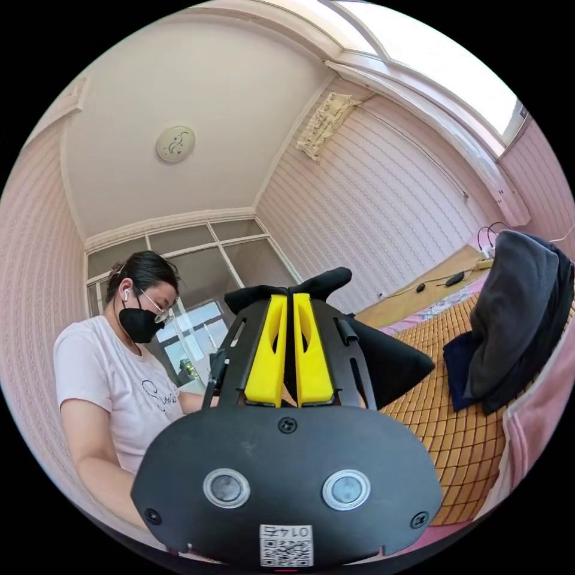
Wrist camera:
**Question:** The spot at (280, 218) and the spot at (156, 211): distance?
A) 1.09 m B) 2.14 m
**Answer:** B

**Question:** Can you tell how far the spot at (224, 203) is from the camera?
A) 0.61 m B) 1.29 m C) 2.72 m
**Answer:** C

**Question:** Is the spot at (280, 218) more in the foreground than the spot at (427, 203)?
A) Yes B) No
**Answer:** B

**Question:** Give me the depth of the spot at (209, 201).
A) 1.48 m B) 0.88 m C) 0.52 m D) 2.49 m
**Answer:** D

**Question:** If I'm looking through this camera, how far away is the spot at (156, 211)?
A) 1.98 m B) 4.19 m
**Answer:** A

**Question:** Which of the two, the spot at (362, 264) or the spot at (218, 224), is further from the camera?
A) the spot at (218, 224) B) the spot at (362, 264)
**Answer:** A

